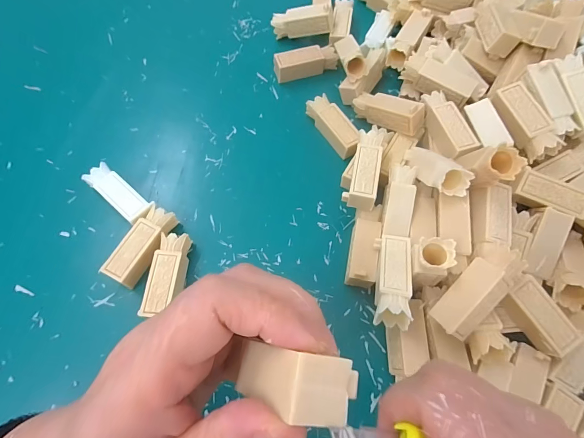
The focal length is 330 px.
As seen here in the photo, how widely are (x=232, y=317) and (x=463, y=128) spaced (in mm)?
248

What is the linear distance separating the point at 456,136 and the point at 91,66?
14.01 inches

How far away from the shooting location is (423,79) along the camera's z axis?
0.289 meters

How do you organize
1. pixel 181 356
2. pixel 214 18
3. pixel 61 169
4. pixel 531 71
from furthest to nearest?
pixel 214 18, pixel 61 169, pixel 531 71, pixel 181 356

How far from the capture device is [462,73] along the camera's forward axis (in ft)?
0.930

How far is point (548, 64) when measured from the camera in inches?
10.17

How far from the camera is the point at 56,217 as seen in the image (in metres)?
0.271

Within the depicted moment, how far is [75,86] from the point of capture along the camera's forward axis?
33.2 cm

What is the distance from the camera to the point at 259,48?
0.355 metres

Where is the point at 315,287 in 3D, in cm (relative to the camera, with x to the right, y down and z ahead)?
(1.8, 5.2, 25.2)

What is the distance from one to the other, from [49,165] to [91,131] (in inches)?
1.85

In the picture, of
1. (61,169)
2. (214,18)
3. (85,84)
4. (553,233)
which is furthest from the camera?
(214,18)

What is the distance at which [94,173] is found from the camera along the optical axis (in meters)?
0.267

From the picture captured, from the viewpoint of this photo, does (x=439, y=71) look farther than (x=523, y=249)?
Yes

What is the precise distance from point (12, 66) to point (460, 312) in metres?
0.460

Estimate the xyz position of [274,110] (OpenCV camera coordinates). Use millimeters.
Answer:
(-17, -104, 321)

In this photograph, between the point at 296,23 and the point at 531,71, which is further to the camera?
the point at 296,23

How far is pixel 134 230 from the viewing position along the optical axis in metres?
0.247

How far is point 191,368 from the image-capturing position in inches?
4.10

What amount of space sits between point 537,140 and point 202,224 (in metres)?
0.261

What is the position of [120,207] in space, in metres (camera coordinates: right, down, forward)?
(-0.131, -0.009, 0.255)

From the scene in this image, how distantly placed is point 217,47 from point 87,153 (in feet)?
0.562

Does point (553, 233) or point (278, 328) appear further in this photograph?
point (553, 233)
